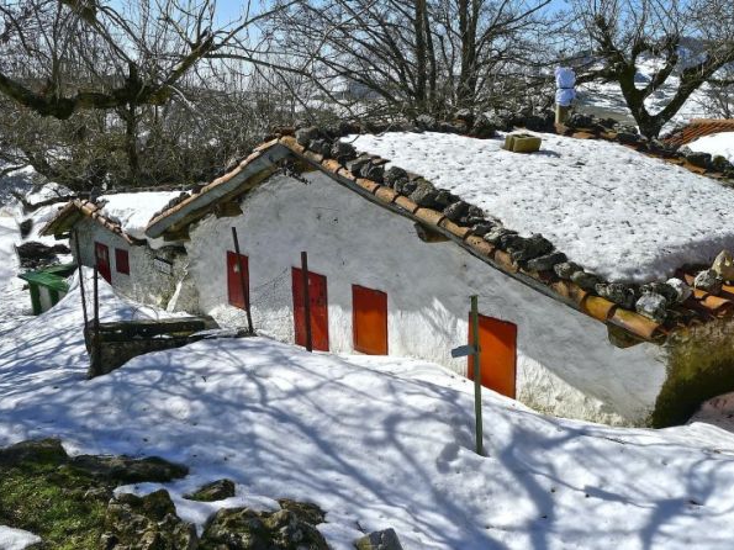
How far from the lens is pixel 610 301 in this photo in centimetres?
515

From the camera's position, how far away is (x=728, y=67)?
1913 cm

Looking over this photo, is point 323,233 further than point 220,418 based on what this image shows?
Yes

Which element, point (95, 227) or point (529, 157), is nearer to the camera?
point (529, 157)

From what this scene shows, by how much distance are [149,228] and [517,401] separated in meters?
5.88

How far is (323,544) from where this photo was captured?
3.34 meters

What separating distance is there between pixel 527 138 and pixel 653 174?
1.45 m

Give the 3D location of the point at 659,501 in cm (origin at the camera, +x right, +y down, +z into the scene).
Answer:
(172, 133, 408)

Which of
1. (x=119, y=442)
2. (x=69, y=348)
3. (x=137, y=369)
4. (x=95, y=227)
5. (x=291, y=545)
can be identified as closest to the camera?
(x=291, y=545)

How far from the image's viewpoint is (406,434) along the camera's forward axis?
15.0ft

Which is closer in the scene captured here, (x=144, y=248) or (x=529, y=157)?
(x=529, y=157)

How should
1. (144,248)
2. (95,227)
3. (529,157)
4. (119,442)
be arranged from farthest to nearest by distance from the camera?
(95,227) > (144,248) > (529,157) > (119,442)

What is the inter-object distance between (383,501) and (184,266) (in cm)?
763

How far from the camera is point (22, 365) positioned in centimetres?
895

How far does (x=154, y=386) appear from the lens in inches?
217

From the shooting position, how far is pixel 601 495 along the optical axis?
4.16m

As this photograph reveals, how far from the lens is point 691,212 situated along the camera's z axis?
6689 mm

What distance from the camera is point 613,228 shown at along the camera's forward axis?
605 centimetres

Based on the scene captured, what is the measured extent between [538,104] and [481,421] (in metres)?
11.1

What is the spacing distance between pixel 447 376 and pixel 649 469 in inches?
108

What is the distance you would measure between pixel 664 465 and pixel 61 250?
63.0ft

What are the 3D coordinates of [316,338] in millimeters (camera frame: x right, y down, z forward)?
(-640, 804, 8772)

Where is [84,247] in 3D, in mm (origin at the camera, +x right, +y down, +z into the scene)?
(-6320, -621, 15504)
